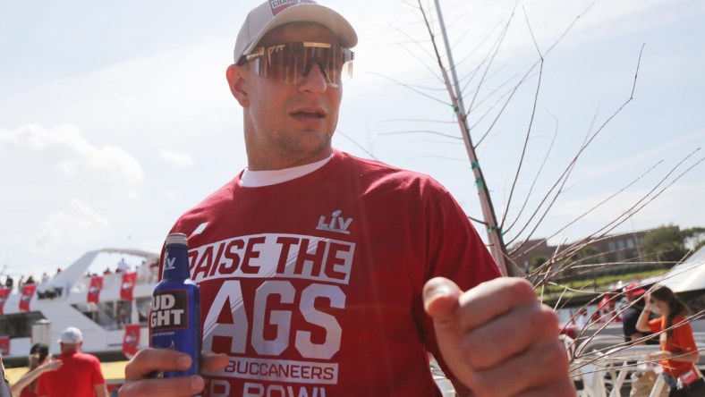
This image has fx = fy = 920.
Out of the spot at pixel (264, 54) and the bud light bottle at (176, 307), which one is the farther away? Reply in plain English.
The spot at pixel (264, 54), by depth.
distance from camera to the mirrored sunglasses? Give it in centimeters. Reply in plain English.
Approximately 128.4 cm.
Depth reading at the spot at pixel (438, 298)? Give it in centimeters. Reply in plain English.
It's roughly 96.2 cm from the lens.
